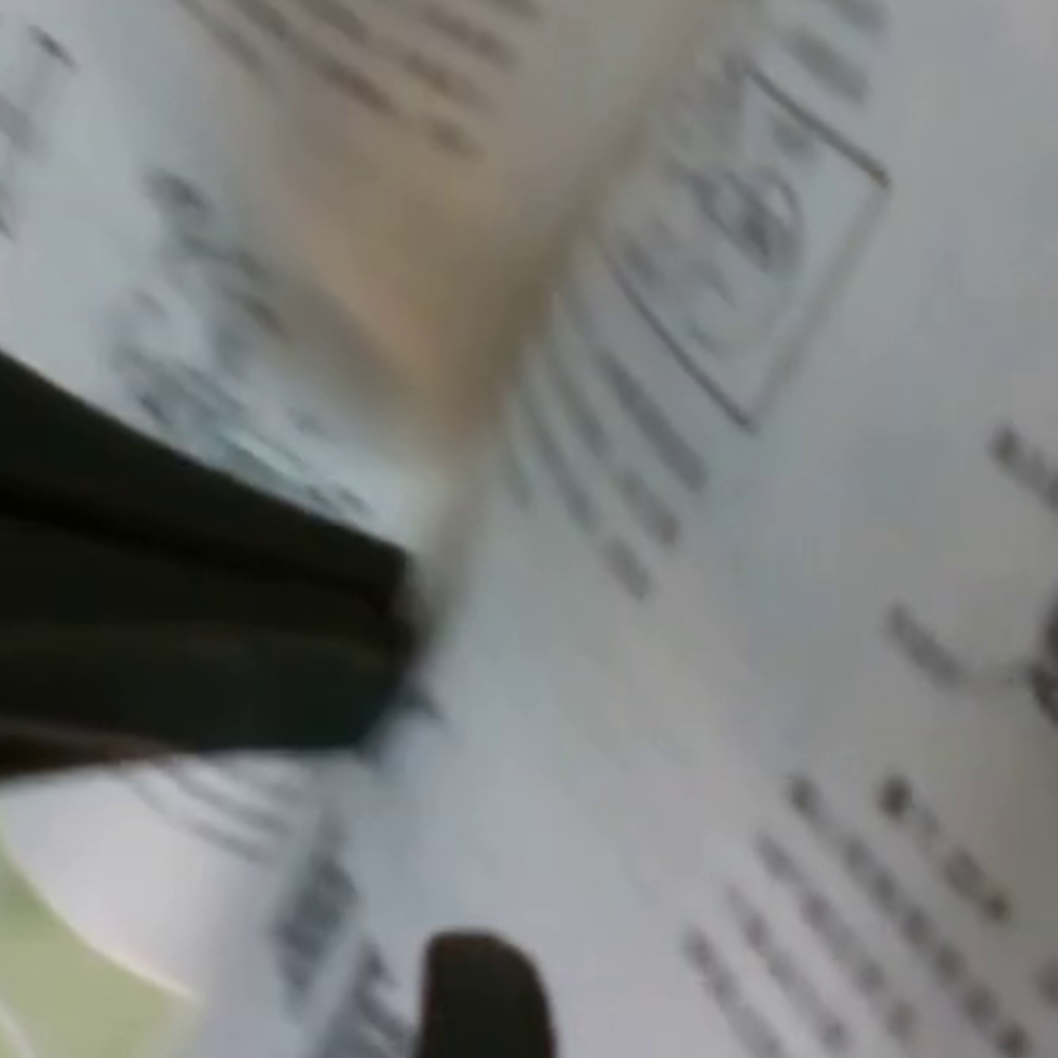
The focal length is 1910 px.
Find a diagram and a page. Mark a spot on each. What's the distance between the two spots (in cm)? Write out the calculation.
Diagram: pixel (736, 242), depth ≈ 18.0 cm
Page: pixel (841, 739), depth ≈ 17.2 cm
Difference across the image ≈ 4.6 cm
Depth difference = 18.0 − 17.2 = 0.8 cm
Straight-line distance = √(difference across the image² + depth difference²) = √(4.6² + 0.8²) = 4.7 cm
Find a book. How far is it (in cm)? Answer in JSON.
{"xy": [685, 194], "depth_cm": 18.8}
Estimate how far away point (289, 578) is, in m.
0.18
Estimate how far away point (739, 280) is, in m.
0.18
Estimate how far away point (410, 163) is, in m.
0.22
